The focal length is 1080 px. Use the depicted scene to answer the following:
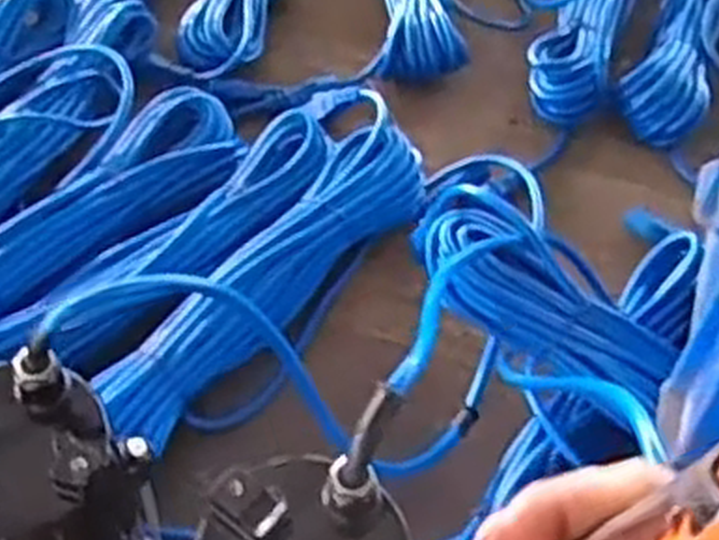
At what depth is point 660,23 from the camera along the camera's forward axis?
96.6cm

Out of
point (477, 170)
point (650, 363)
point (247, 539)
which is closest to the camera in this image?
point (247, 539)

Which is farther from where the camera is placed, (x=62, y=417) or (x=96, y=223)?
(x=96, y=223)

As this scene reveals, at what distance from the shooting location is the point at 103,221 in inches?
30.55

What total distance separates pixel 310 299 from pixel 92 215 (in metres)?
0.170

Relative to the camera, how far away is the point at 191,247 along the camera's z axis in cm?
77.4

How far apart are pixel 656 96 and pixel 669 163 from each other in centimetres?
6.2

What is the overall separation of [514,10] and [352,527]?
0.676m

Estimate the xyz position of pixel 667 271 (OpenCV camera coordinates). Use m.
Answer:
(0.212, 0.001, 0.756)

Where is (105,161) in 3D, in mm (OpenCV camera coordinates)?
(-193, -82, 811)

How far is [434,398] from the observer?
0.773 m

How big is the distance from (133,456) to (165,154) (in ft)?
1.217

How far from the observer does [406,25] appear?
922mm

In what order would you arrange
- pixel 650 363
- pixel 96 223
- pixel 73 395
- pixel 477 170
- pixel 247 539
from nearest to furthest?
pixel 247 539 < pixel 73 395 < pixel 650 363 < pixel 96 223 < pixel 477 170

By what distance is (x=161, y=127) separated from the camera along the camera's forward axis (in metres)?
0.829

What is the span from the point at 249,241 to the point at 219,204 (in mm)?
40

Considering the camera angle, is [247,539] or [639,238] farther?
[639,238]

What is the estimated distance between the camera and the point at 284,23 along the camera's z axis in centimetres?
103.5

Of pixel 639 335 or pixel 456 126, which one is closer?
pixel 639 335

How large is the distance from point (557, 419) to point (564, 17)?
0.427 meters

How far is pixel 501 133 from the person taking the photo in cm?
91.6

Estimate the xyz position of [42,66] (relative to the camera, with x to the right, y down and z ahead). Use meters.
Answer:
(-0.266, -0.170, 0.887)

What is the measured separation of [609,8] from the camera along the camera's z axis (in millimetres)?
957
